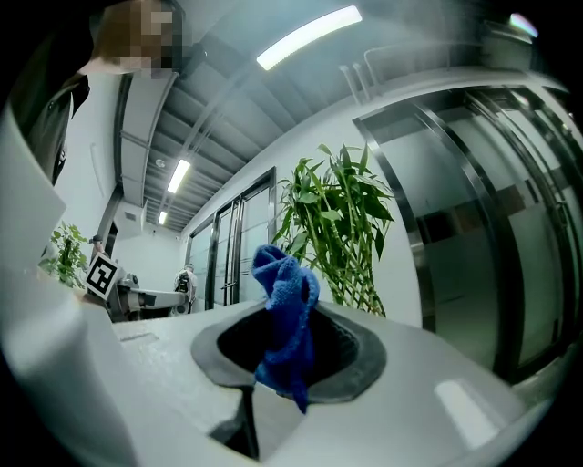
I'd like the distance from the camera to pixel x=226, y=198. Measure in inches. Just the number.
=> 101.8
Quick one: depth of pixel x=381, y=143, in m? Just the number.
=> 1.022
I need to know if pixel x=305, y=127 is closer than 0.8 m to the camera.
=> No
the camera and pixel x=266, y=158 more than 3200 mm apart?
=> No
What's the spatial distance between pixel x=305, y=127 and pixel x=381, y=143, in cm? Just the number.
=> 114.0
